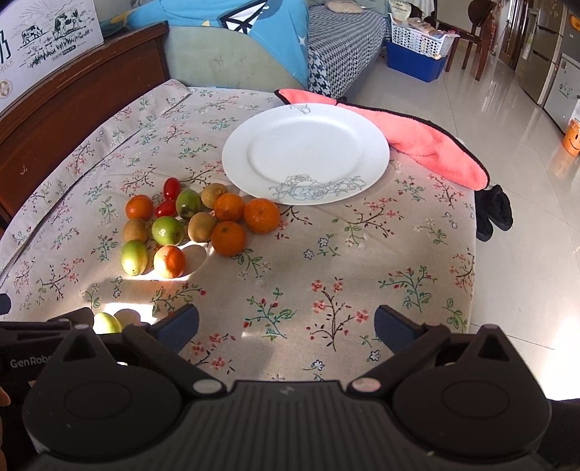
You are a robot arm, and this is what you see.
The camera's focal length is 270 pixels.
From this photo, how wide is the orange @ (228,236)?
Options: 0.062 m | 0.030 m
Answer:
0.030 m
Now determine: the orange @ (228,236) or the white plate, which is farther from the camera?
Options: the white plate | the orange
Answer:
the white plate
How far from the camera would you say the pink towel is?
Options: 0.614 m | 1.244 m | 0.149 m | 0.303 m
Answer:
0.303 m
